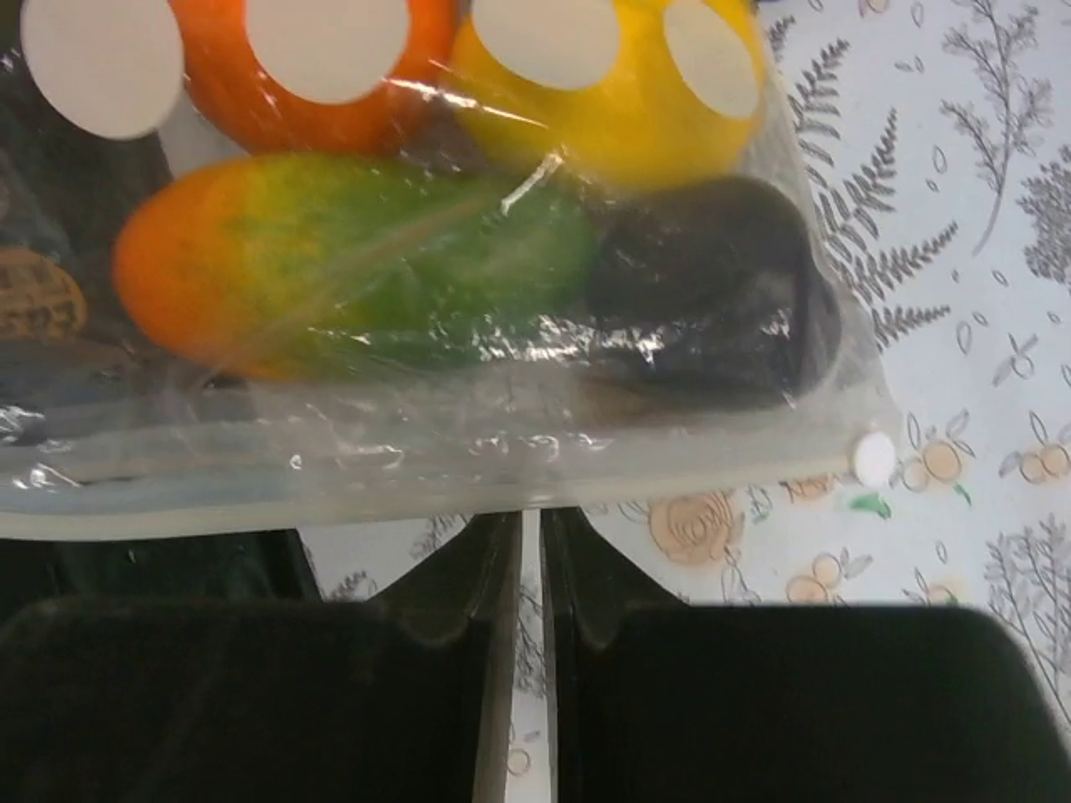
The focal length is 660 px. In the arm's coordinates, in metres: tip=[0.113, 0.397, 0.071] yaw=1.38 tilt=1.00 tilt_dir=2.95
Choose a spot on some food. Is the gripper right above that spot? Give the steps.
Food: at (633, 132)
Going straight down, the gripper lands at: (531, 494)
Error right in the picture ≈ 0.021 m
Error up in the picture ≈ 0.074 m
Picture right, in the arm's axes = (cos(yaw), sin(yaw)) = (cos(1.38), sin(1.38)) = (0.190, 0.982)
Picture up, in the arm's axes = (-sin(yaw), cos(yaw)) = (-0.982, 0.190)
Move = error right × picture right + error up × picture up = 0.021 × (0.190, 0.982) + 0.074 × (-0.982, 0.190) = (-0.069, 0.035) m
Goal = tip + move = (0.113, 0.397) + (-0.069, 0.035) = (0.044, 0.432) m
Distance to move = √((-0.069)² + 0.035²) = 0.077 m
Lined up (within 0.02 m)? 0.077 ≥ 0.02, so no
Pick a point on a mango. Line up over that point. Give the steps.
Mango: at (280, 266)
Going straight down, the gripper lands at: (531, 494)
Error right in the picture ≈ -0.055 m
Error up in the picture ≈ 0.049 m
Picture right, in the arm's axes = (cos(yaw), sin(yaw)) = (cos(1.38), sin(1.38)) = (0.190, 0.982)
Picture up, in the arm's axes = (-sin(yaw), cos(yaw)) = (-0.982, 0.190)
Move = error right × picture right + error up × picture up = -0.055 × (0.190, 0.982) + 0.049 × (-0.982, 0.190) = (-0.059, -0.045) m
Goal = tip + move = (0.113, 0.397) + (-0.059, -0.045) = (0.054, 0.352) m
Distance to move = √((-0.059)² + (-0.045)²) = 0.074 m
Lined up before moving (within 0.02 m)? 0.074 ≥ 0.02, so no
